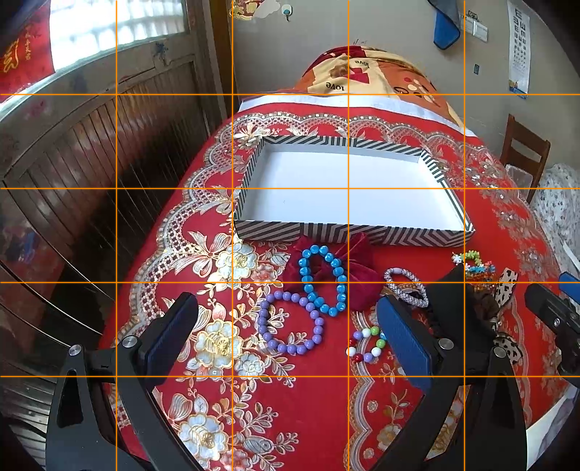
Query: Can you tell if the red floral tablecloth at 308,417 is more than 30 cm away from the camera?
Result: no
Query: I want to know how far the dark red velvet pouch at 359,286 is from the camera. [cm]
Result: 21.7 cm from the camera.
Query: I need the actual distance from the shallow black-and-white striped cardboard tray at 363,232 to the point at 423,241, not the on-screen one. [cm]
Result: About 10.0 cm apart.
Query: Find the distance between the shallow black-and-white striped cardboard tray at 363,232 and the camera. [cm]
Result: Approximately 22.8 cm.
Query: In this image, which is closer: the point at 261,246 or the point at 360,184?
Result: The point at 261,246 is closer to the camera.
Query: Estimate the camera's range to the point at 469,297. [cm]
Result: It's about 17.0 cm away.
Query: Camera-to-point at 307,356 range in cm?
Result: Estimated at 19.1 cm.
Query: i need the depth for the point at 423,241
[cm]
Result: Around 25.3 cm.
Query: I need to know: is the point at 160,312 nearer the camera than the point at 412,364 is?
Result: no
